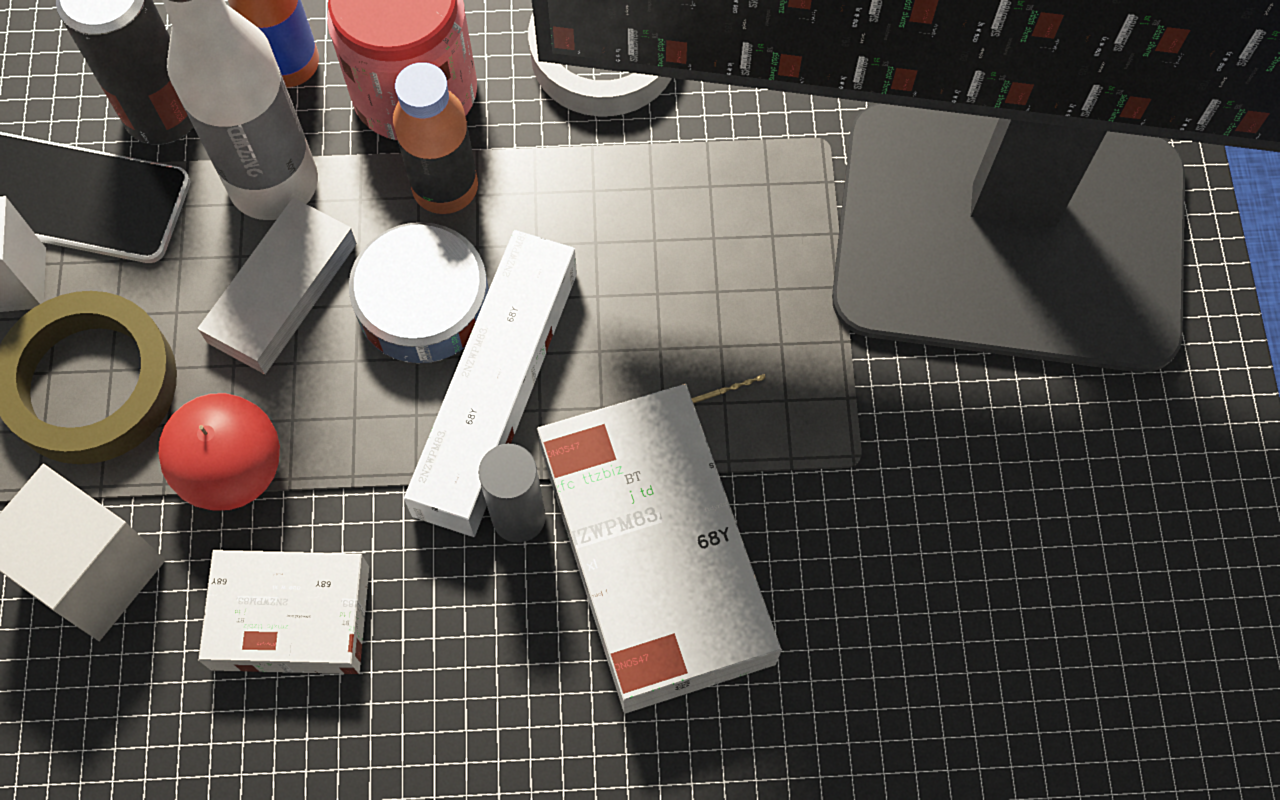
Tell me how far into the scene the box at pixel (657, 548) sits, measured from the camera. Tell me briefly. 88.2 centimetres.
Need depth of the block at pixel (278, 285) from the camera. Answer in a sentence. I'd say 96.5 centimetres.
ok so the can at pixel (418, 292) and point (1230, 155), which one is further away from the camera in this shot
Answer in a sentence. Point (1230, 155) is the more distant one.
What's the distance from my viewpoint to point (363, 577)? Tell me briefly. Somewhere near 90.6 centimetres.
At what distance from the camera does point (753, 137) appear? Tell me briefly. 103.3 centimetres, roughly.
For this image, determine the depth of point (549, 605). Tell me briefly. About 91.6 centimetres.
